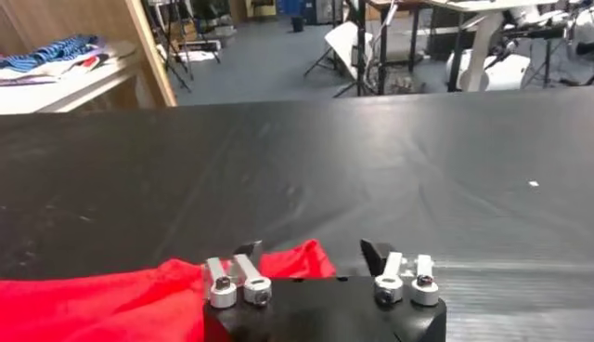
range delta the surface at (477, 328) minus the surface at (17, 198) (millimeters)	-175
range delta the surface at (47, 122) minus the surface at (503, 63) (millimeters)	-1699
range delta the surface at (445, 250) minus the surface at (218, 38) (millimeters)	-4851
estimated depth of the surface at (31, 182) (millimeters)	398
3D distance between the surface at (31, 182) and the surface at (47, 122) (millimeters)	241
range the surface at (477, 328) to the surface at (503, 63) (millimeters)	2686
